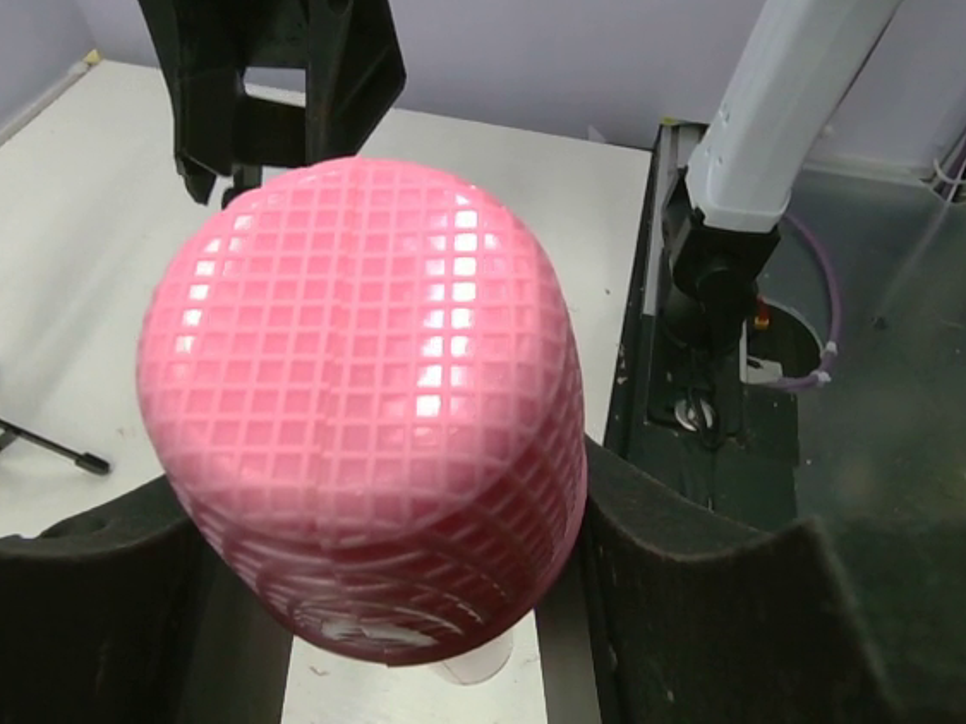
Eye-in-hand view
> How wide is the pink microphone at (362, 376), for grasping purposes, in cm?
Around 4.2 cm
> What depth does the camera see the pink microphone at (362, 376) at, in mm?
Around 63 mm
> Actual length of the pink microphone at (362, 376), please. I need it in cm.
Around 6.1 cm
